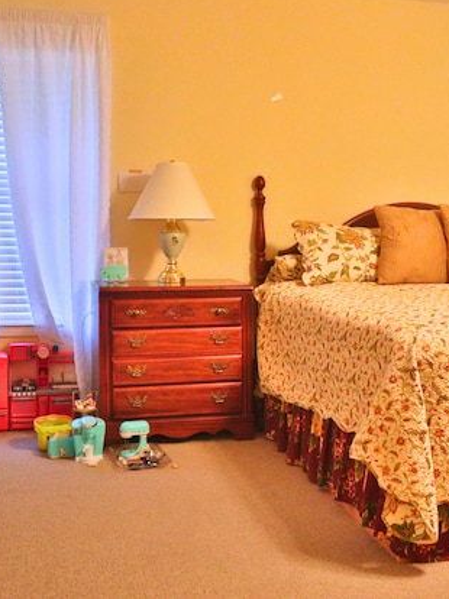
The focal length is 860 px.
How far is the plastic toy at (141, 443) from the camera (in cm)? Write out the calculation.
Endpoints: (141, 419), (141, 468)
Real span ≈ 20.7 cm
Span in pixels = 468 - 419 = 49 px
Depth = focal length * real span / span in pixels = 860 * 20.7 / 49 = 363.3 cm
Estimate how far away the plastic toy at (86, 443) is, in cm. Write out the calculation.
Endpoints: (88, 415), (88, 465)
Real span ≈ 21.1 cm
Span in pixels = 465 - 415 = 50 px
Depth = focal length * real span / span in pixels = 860 * 21.1 / 50 = 362.9 cm
